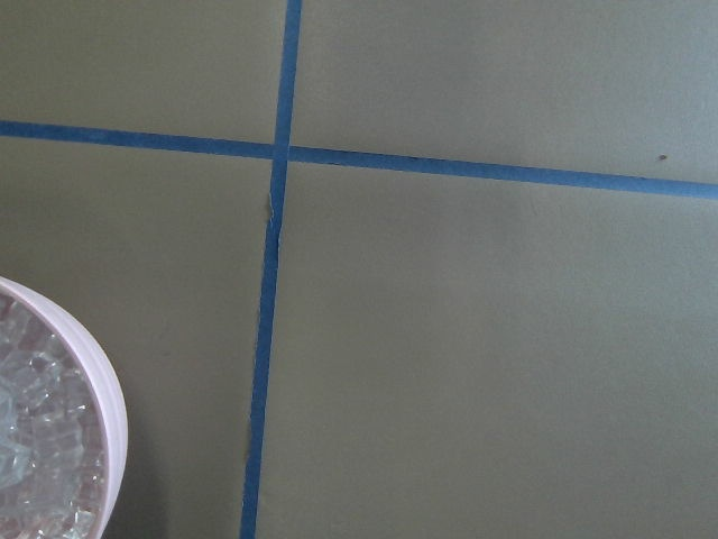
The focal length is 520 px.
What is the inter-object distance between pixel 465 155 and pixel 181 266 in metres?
0.204

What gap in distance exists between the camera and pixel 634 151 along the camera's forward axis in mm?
355

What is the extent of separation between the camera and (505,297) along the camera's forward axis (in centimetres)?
35.1

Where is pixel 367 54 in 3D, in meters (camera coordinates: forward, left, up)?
(0.349, -0.005, 0.144)

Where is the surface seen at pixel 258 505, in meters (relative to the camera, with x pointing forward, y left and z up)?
(0.343, 0.067, -0.157)

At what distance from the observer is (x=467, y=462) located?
34.9 centimetres

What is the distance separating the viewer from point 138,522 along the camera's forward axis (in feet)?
1.115

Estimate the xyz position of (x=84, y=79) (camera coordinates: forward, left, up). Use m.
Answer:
(0.342, 0.182, 0.125)

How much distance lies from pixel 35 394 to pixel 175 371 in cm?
8.2

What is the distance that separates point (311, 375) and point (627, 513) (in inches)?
9.27

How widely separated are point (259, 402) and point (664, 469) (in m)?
0.280

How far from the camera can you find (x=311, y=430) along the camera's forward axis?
1.133 feet

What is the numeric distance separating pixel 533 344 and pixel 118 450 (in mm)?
259

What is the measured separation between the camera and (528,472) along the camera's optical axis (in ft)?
1.150

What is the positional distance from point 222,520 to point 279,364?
10.9 cm

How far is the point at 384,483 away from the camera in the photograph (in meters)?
0.347

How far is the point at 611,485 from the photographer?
35.2 cm

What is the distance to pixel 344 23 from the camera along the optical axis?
349 mm
